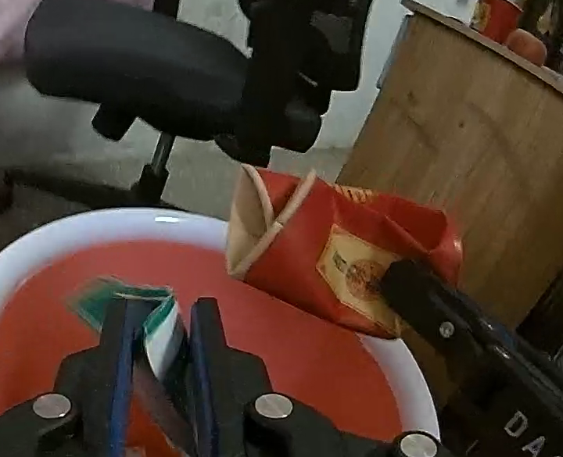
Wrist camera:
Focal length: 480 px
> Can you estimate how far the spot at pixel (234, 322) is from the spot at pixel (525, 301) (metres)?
0.488 m
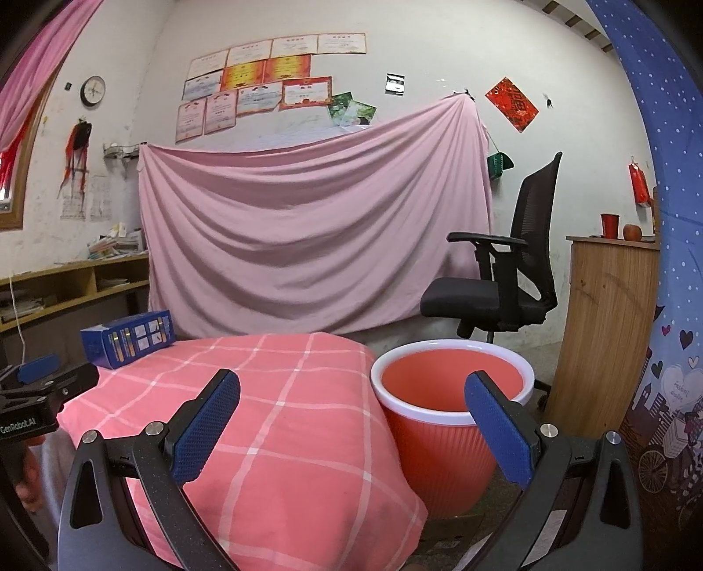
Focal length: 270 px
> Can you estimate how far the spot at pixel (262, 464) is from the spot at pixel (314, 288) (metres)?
1.080 m
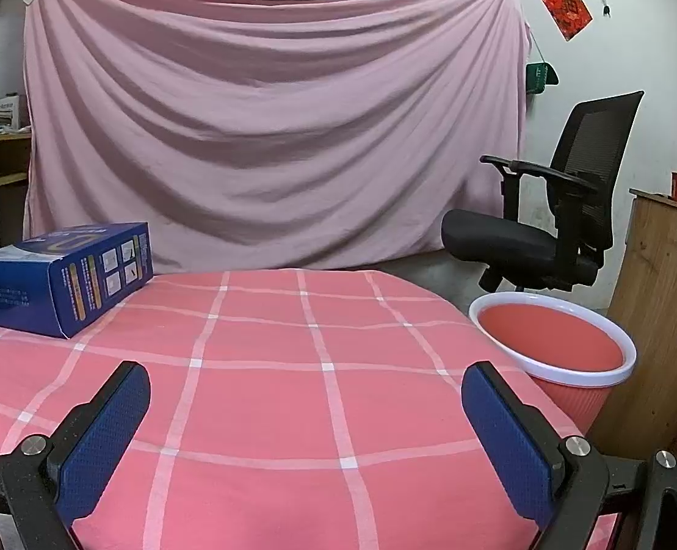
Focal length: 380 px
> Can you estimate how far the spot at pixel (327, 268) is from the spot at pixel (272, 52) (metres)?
0.755 m
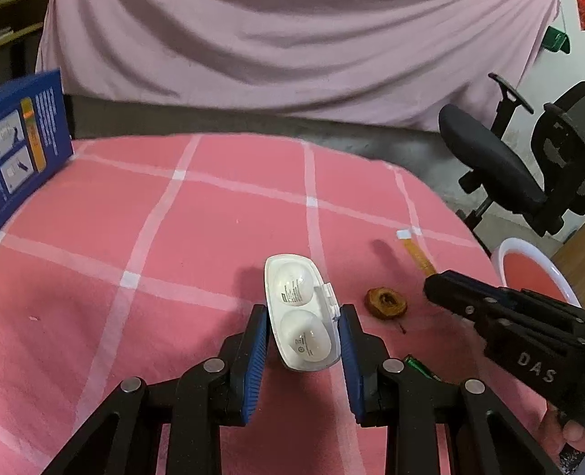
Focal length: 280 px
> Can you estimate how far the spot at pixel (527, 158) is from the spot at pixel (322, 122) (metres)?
1.185 m
